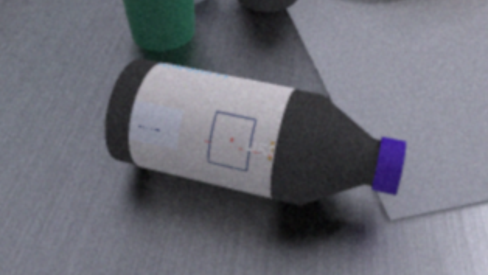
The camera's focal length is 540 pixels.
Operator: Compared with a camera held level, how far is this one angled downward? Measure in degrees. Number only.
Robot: 47
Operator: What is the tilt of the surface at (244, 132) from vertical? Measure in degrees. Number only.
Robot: 50
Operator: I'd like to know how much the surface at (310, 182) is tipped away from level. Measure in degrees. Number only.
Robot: 80
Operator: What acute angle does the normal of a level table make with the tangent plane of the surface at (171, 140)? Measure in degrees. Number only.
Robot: 27
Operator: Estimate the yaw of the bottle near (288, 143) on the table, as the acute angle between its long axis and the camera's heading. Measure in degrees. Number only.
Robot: 72
